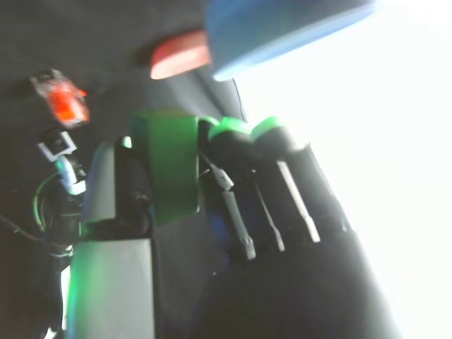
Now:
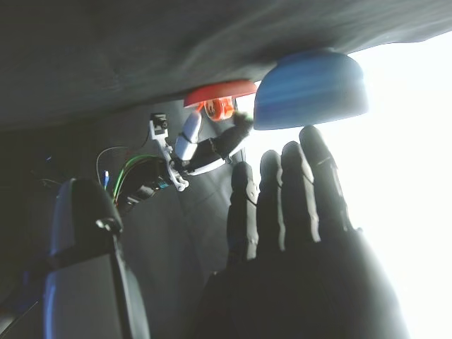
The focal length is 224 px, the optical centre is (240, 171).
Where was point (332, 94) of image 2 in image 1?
out of view
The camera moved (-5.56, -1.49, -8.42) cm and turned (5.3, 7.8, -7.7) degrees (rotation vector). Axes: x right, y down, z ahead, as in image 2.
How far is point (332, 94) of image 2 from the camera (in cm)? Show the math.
Match in image 1: out of view, so can't triangulate
Estimated depth ≈ 20.9 cm
